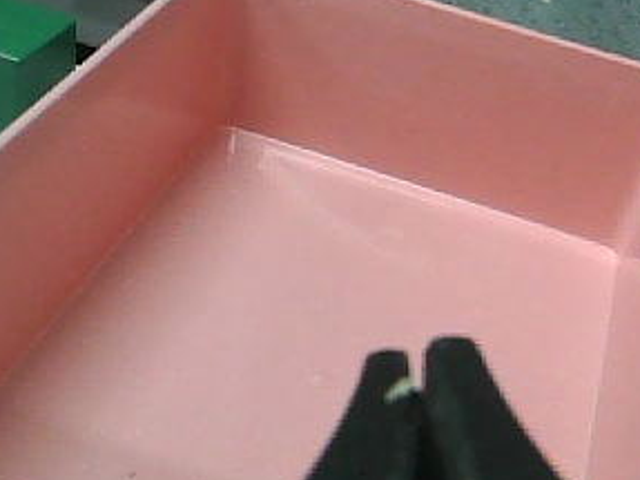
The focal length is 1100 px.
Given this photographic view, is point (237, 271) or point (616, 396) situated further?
point (237, 271)

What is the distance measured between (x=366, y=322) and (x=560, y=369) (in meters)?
0.085

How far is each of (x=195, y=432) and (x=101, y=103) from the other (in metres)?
0.129

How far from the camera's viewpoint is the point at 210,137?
21.82 inches

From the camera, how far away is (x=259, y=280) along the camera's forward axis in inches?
19.08

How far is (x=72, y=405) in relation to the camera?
0.417 meters

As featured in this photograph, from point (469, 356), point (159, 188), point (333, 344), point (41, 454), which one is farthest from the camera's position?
point (159, 188)

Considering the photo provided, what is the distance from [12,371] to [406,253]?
182 mm

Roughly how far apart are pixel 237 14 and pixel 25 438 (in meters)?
0.224

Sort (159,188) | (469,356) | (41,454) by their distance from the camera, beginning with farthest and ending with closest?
(159,188) → (41,454) → (469,356)

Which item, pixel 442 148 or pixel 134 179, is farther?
pixel 442 148

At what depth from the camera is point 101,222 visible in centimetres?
46.2

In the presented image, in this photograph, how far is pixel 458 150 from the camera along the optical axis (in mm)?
537

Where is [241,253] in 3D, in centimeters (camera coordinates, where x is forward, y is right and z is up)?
(49.5, -3.4, -0.6)

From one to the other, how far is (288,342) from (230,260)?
0.178 ft

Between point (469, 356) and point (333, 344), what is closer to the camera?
point (469, 356)

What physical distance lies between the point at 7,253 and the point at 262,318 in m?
0.114

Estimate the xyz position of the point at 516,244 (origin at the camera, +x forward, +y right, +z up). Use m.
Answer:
(0.533, 0.096, -0.002)

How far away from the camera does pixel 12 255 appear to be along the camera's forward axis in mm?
397

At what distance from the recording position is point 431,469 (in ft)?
0.302

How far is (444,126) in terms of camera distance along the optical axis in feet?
1.742

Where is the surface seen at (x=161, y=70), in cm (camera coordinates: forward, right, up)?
(47.4, -6.8, 7.3)

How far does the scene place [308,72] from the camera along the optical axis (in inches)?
21.16
